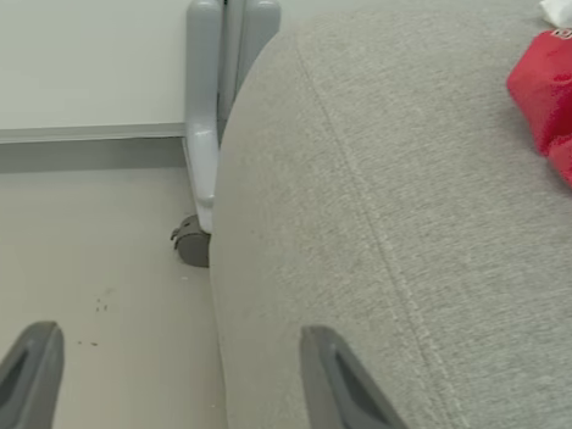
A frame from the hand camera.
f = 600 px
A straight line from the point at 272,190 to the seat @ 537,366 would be 178 mm long.
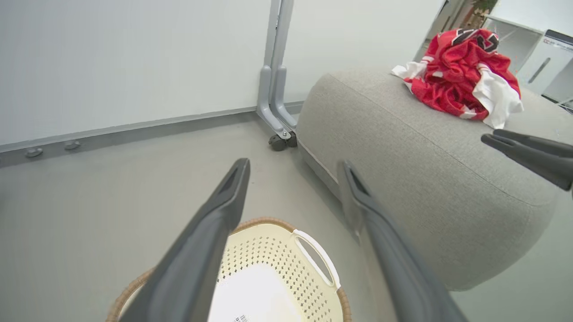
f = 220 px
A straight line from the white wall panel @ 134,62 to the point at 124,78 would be 49 mm long.
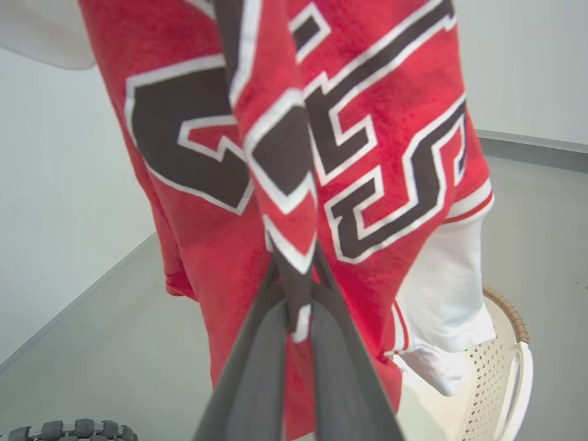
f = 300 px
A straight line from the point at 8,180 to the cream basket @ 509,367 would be 773 mm long.
